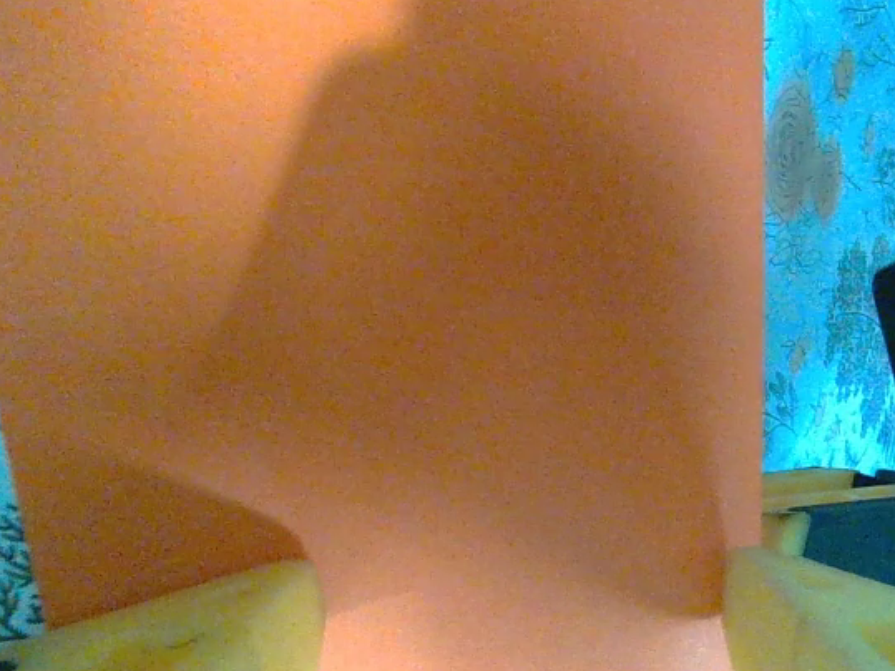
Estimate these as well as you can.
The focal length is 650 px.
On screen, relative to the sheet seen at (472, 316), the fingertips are lower.
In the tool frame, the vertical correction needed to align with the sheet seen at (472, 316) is 4 cm up.
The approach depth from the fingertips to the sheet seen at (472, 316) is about 1 cm.
